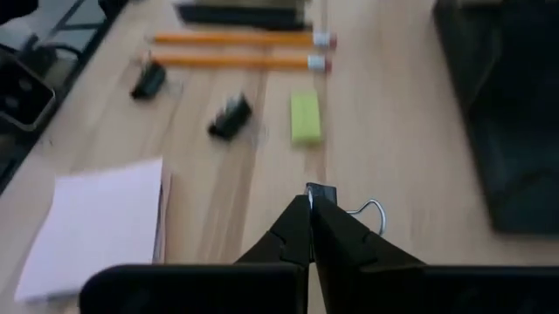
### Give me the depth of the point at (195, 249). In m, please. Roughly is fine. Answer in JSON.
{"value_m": 0.17}

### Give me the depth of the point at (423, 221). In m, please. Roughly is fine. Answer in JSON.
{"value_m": 0.16}

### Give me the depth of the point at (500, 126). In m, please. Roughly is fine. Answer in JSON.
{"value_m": 0.18}

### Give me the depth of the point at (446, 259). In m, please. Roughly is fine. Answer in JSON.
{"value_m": 0.15}

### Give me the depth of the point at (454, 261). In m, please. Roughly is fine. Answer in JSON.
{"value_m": 0.15}

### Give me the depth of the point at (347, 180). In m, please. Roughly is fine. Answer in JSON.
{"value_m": 0.18}

